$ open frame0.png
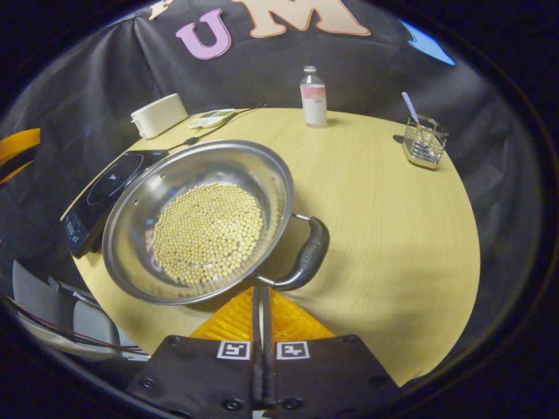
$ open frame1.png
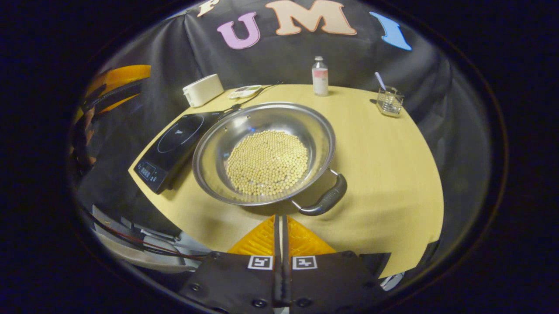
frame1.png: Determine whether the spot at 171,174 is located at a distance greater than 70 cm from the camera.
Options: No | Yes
No
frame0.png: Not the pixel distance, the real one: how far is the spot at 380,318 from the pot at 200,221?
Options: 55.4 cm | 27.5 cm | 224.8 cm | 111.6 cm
27.5 cm
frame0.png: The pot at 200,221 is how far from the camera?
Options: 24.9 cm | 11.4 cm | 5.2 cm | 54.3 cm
24.9 cm
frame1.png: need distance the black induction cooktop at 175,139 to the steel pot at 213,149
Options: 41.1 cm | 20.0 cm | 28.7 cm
20.0 cm
